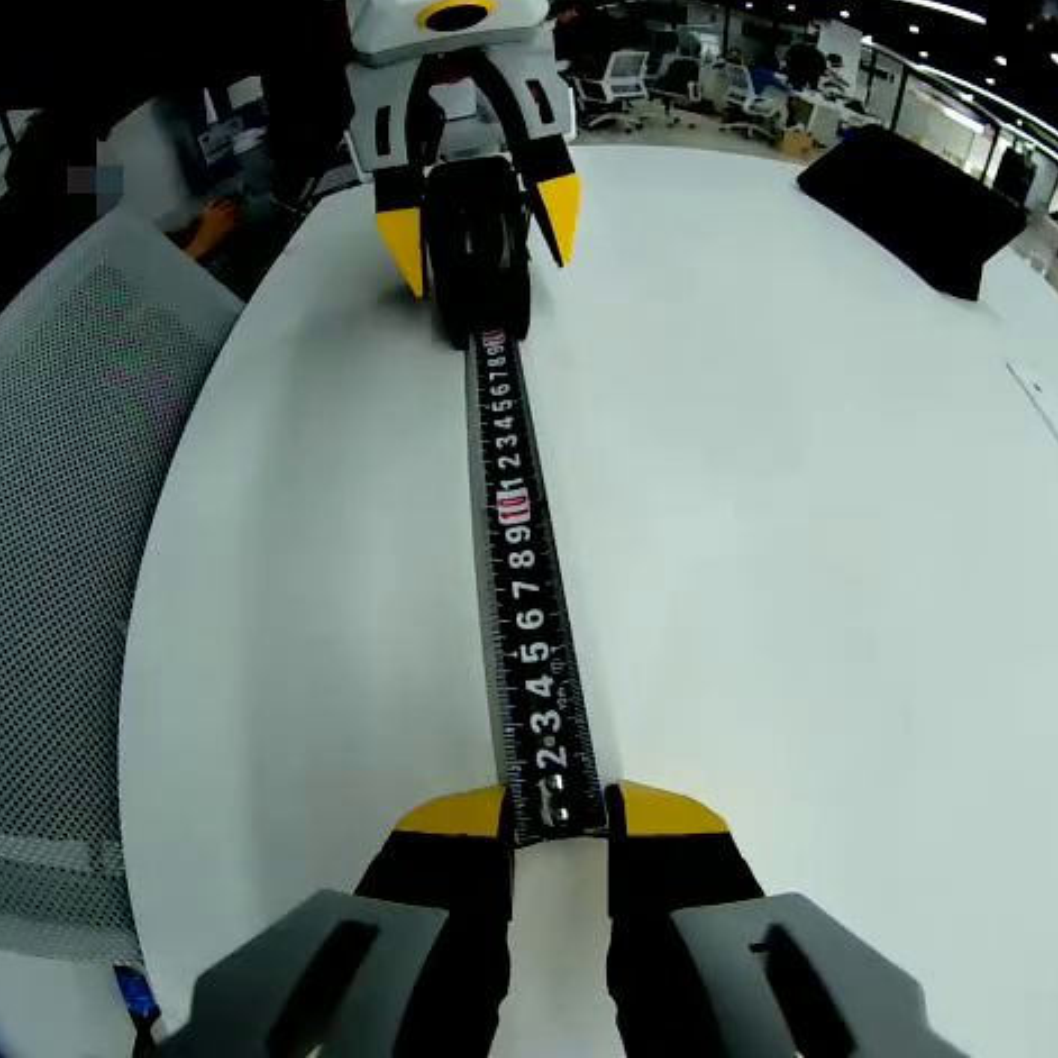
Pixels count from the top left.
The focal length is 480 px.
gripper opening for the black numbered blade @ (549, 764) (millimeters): 25
